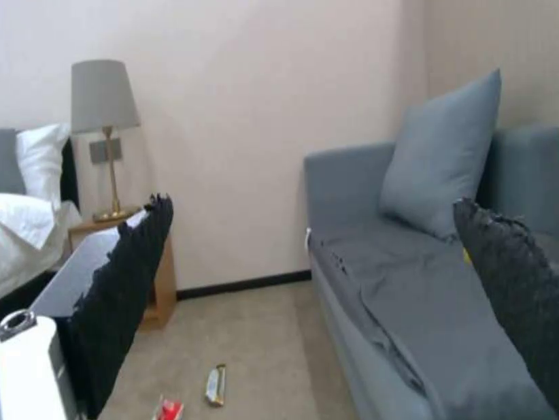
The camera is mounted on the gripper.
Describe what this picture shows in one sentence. Two black gripper fingers frame a room with a grey-blue sofa, a bedside lamp on a wooden nightstand, part of a bed, and a couple of wrappers on the carpet.
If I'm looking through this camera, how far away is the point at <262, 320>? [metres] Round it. 1.6
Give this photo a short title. Litter on a bedroom floor
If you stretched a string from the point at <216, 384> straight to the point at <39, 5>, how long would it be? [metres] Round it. 1.8
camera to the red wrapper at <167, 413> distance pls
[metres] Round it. 1.1
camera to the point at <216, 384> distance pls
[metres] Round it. 1.2
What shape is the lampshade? It is a tapered cylinder, narrower at the top than at the bottom.
